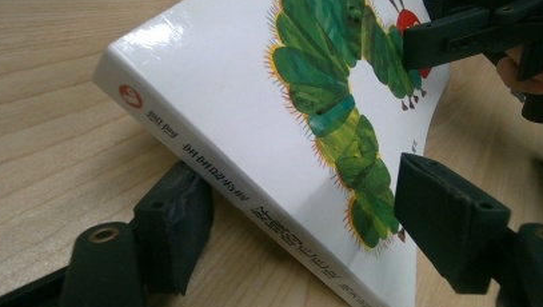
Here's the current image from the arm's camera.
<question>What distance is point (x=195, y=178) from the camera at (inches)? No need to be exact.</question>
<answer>3</answer>
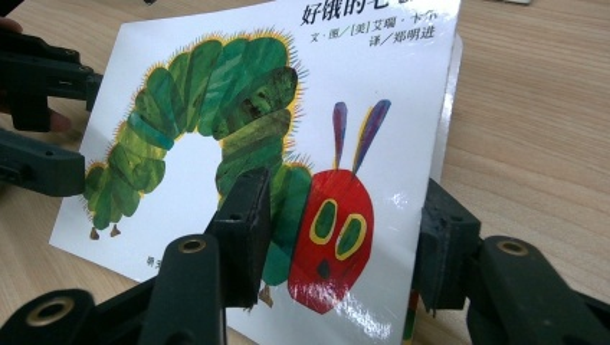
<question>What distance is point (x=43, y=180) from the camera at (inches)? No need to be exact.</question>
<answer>6</answer>
